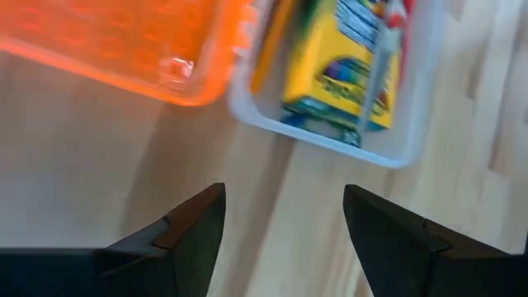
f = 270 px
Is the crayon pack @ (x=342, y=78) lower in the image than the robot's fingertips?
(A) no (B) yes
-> (A)
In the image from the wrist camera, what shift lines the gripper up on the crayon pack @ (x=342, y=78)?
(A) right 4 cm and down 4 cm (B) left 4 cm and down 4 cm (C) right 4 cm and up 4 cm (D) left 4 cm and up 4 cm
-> (C)
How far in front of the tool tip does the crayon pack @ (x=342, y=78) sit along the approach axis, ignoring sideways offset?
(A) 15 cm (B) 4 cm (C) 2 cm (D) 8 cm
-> (D)
